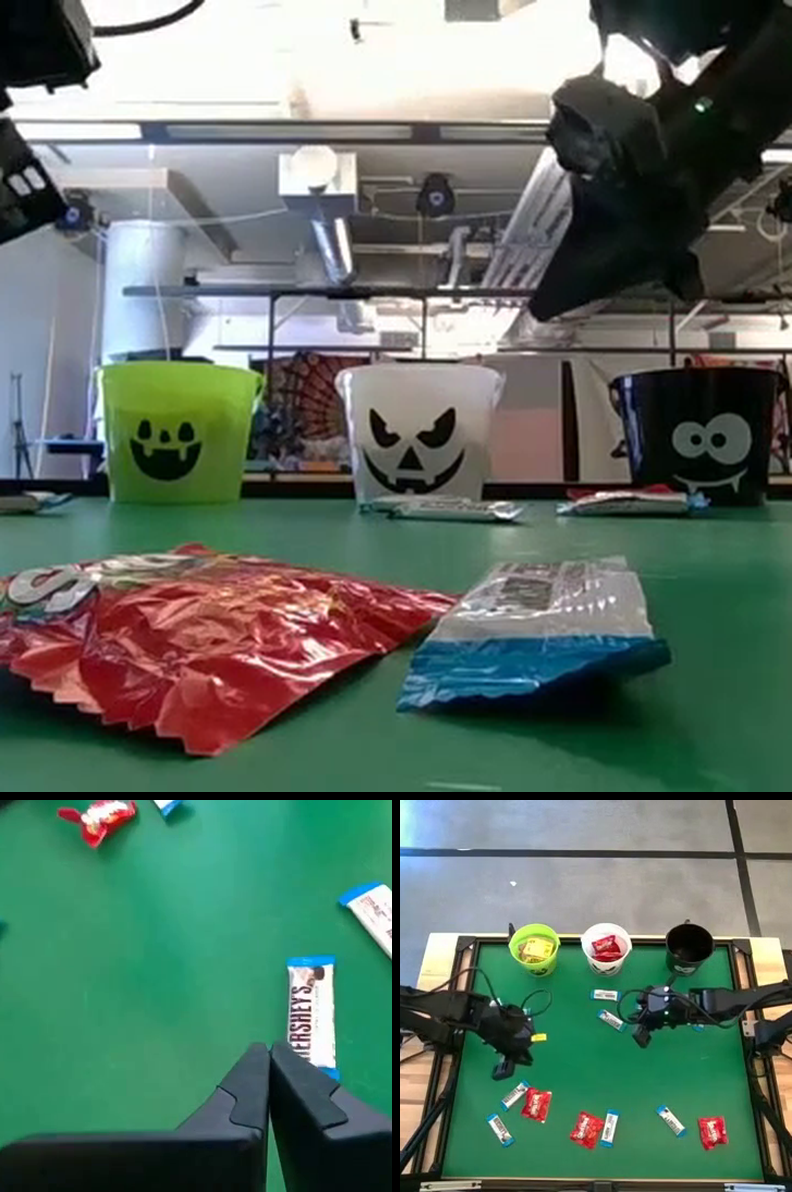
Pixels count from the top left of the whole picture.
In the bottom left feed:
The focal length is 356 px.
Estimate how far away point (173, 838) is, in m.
0.343
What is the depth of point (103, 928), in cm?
31.5
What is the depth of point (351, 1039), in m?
0.226
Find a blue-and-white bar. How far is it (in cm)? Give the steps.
Location: (311, 1012)
Opposite edges: (288, 1018), (334, 1017)
Size in pixels = √((334 − 288)² + (1018 − 1017)²) = 46 px
Physical size ≈ 2.9 cm
Depth = focal length × physical size / size in pixels = 356 × 2.9 / 46 = 22.4 cm
